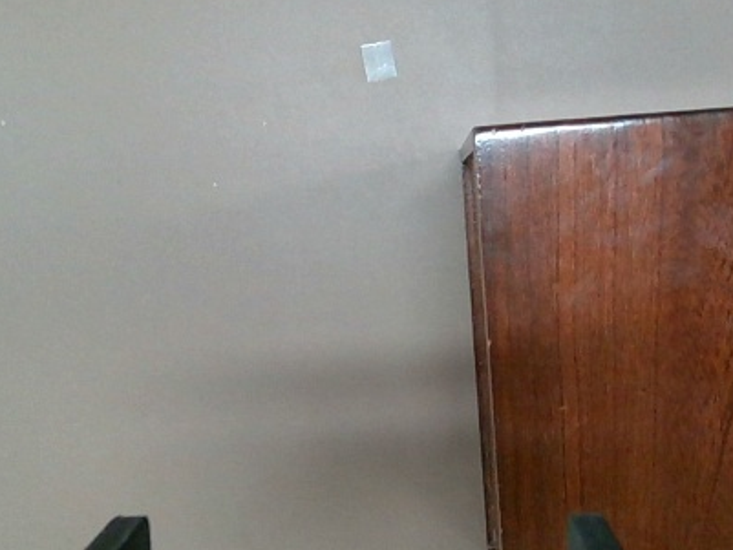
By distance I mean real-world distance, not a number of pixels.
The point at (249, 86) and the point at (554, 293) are 0.323 m apart.
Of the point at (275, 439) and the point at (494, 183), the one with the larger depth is the point at (275, 439).
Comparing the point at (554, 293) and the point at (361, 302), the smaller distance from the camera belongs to the point at (554, 293).
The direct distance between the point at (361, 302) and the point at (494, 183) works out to 0.244 m.
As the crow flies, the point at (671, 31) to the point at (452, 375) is 0.324 m.
